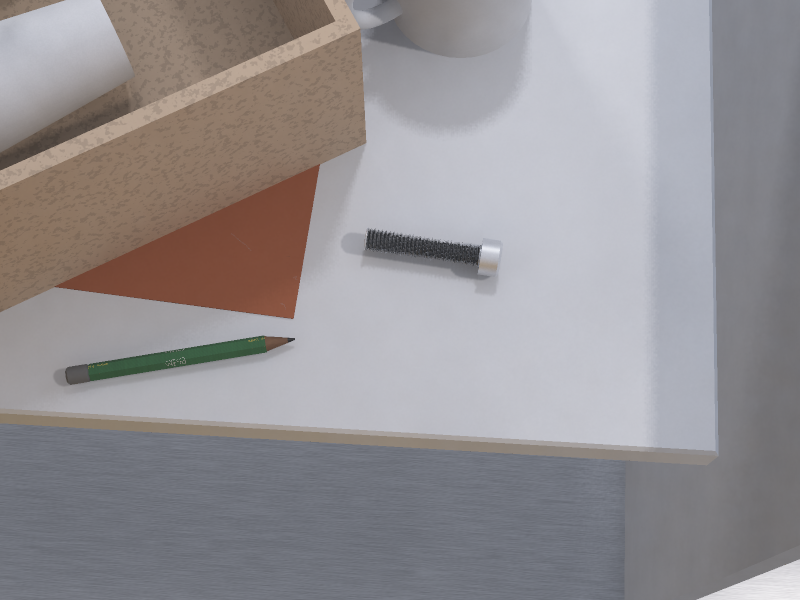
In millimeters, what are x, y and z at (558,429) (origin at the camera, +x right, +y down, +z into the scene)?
(78, 64, 640)

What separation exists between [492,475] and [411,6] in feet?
3.092

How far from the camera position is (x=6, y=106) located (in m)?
0.633

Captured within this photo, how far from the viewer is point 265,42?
2.301ft

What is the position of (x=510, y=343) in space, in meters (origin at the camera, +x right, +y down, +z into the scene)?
(0.055, 0.022, 0.654)

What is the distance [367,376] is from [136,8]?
0.241 m

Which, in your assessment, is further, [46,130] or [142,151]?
[46,130]

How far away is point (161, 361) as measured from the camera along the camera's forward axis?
0.642 metres

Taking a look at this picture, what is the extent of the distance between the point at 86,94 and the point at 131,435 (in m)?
0.949

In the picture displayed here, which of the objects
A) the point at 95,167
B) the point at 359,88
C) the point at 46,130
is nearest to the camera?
the point at 95,167

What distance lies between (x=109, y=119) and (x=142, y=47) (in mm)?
45

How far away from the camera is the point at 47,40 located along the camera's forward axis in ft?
2.084

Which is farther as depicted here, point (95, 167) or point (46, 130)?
point (46, 130)

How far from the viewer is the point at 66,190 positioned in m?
0.577

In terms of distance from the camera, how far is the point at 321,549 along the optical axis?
4.956 feet

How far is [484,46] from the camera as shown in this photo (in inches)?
27.33

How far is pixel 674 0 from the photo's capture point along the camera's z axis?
71.3 centimetres
